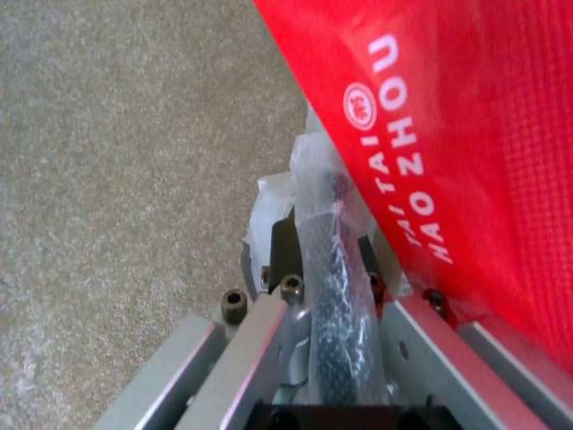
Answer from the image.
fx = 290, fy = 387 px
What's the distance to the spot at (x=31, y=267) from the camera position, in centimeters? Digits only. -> 29.7
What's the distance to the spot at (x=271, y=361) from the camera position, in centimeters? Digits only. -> 7.8
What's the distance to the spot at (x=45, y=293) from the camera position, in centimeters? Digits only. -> 29.2
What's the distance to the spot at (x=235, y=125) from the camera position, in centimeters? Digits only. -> 36.2
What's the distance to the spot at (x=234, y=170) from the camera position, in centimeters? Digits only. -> 34.8
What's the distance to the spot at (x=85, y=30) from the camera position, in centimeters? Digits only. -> 37.0
